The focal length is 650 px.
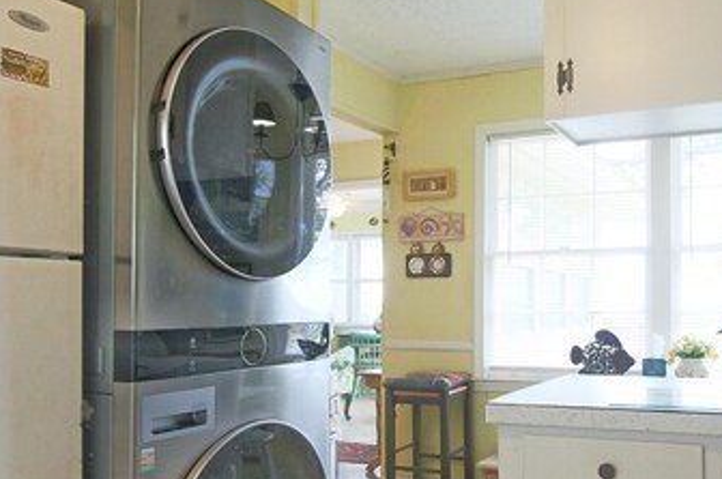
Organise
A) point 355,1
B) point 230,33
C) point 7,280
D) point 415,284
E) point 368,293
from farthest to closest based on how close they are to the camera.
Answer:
point 368,293, point 415,284, point 355,1, point 230,33, point 7,280

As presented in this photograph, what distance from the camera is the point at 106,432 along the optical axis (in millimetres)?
1393

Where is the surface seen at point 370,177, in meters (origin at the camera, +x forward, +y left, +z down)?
(6.22, -0.14, -0.57)

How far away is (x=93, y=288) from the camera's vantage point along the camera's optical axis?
146 centimetres

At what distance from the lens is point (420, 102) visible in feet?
14.4

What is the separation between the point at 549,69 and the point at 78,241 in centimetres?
119

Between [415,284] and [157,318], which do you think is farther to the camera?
[415,284]

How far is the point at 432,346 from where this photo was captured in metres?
4.16

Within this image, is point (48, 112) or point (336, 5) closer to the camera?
point (48, 112)

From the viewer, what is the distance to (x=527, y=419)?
1416 mm

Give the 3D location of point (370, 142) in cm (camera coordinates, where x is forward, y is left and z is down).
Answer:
(630, -14, -89)

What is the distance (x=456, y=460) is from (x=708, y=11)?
3.16m

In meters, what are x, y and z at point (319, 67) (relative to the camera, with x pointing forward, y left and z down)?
(1.99, 0.10, -0.49)

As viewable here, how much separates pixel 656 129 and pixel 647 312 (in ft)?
6.97

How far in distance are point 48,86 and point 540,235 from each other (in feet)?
10.2

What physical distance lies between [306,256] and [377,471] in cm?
317

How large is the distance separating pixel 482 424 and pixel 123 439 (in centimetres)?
298

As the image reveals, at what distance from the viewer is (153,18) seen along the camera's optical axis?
1502 mm

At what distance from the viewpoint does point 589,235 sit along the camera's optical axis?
12.6 feet

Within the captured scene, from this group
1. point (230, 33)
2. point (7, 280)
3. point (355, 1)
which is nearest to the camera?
point (7, 280)

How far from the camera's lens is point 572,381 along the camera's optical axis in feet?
5.91

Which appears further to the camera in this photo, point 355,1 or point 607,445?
point 355,1

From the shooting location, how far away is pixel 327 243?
1919 millimetres
